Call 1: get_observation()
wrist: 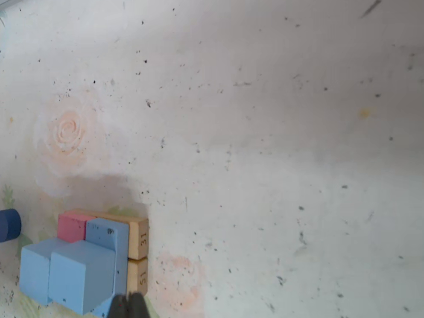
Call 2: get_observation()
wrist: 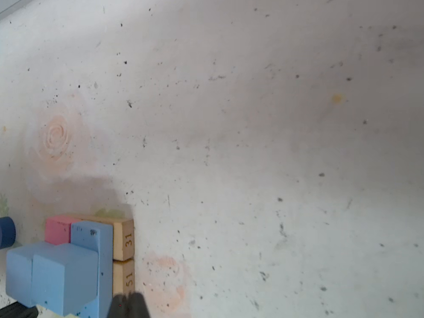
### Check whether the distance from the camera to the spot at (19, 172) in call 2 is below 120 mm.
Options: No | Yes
No

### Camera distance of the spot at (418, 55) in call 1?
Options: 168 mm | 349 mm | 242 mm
168 mm

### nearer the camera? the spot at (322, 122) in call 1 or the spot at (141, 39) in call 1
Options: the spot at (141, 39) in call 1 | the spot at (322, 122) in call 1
the spot at (322, 122) in call 1

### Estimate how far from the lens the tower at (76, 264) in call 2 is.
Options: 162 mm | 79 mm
162 mm

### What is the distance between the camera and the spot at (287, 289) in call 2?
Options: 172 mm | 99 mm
172 mm

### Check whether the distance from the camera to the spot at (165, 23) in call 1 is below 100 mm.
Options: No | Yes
No

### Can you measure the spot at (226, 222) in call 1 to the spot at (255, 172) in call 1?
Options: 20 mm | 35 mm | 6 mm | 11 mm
35 mm

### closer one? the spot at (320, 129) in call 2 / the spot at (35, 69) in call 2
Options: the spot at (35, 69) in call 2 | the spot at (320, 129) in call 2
the spot at (320, 129) in call 2

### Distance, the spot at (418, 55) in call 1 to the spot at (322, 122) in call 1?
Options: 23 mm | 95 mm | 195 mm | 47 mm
47 mm

